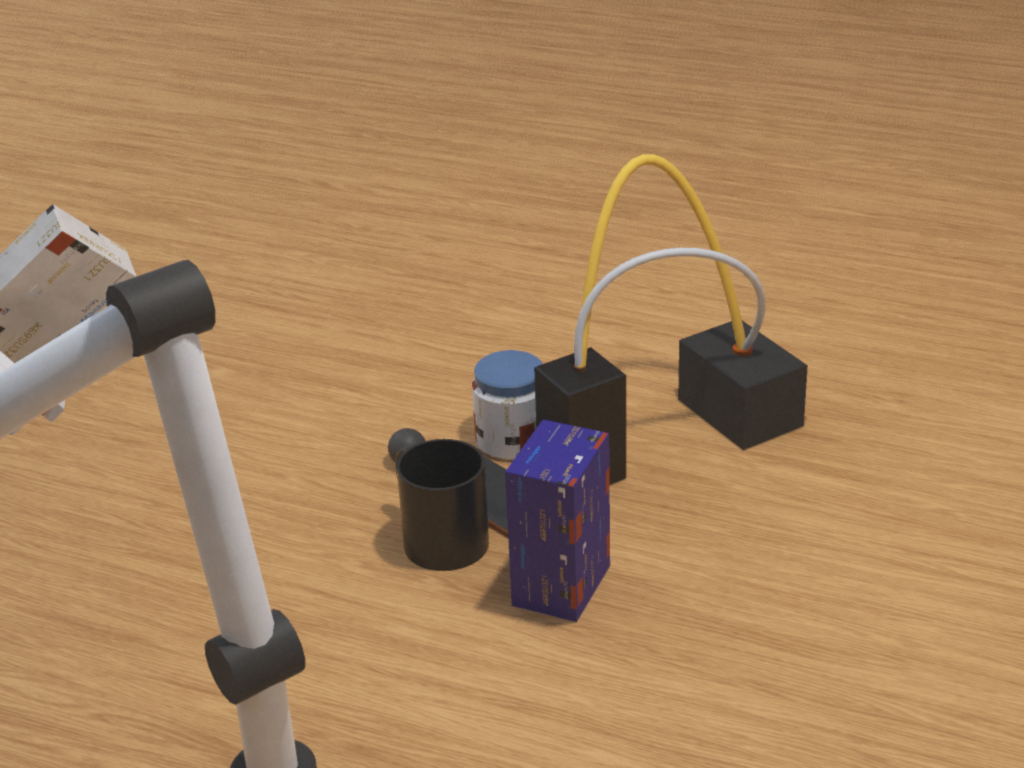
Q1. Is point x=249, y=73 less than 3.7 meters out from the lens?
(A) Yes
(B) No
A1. A

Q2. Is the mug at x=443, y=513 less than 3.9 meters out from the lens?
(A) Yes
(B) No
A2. A

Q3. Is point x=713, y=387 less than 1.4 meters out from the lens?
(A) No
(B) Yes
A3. A

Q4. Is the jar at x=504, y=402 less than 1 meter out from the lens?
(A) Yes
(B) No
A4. B

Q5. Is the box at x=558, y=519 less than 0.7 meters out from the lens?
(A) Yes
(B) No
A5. B

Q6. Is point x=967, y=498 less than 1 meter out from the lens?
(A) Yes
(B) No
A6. B

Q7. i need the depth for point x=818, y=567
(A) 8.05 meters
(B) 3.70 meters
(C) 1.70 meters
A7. C

